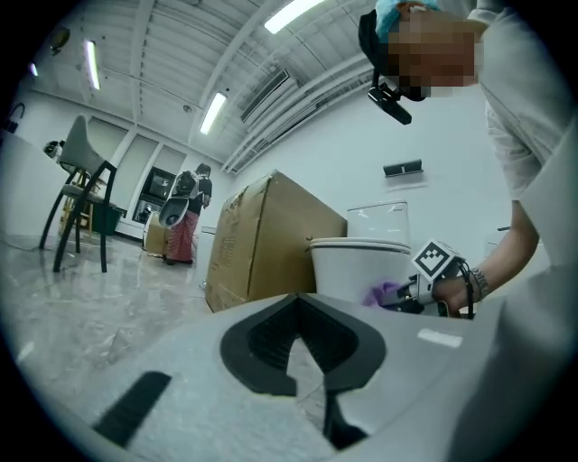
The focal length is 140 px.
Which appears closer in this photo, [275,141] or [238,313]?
[238,313]

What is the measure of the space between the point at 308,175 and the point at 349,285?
1497mm

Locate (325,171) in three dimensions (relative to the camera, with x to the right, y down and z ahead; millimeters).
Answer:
(348, -604, 1443)

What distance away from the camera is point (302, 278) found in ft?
1.781

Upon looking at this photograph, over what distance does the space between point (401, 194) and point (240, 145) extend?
319.6 cm

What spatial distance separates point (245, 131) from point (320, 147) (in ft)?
7.148

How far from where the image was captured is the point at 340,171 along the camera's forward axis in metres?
1.295

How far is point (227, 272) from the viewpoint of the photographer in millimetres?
484

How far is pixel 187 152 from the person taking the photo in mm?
3024

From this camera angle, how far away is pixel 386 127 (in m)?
1.019

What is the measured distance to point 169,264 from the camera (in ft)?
4.194

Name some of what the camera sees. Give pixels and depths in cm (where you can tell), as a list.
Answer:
- chair (81,207)
- toilet (356,269): 33.9 cm

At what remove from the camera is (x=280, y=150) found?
7.753ft

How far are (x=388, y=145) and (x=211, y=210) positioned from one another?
3980 millimetres

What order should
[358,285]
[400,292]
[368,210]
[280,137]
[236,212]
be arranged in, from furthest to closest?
[280,137], [368,210], [236,212], [358,285], [400,292]

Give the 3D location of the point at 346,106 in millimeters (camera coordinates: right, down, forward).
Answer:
(733, -1697, 1480)

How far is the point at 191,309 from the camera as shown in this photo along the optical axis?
0.540 metres

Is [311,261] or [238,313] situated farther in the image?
[311,261]
